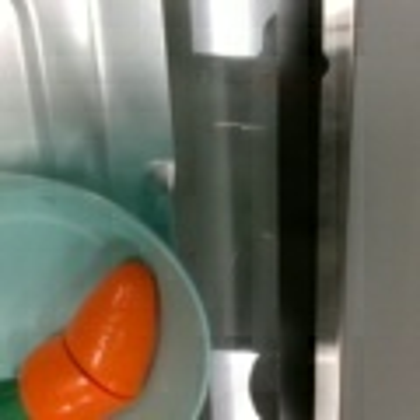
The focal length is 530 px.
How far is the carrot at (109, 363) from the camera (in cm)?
19.5
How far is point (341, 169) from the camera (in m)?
0.220
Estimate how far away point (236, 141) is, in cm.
22.0
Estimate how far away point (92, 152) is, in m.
0.197
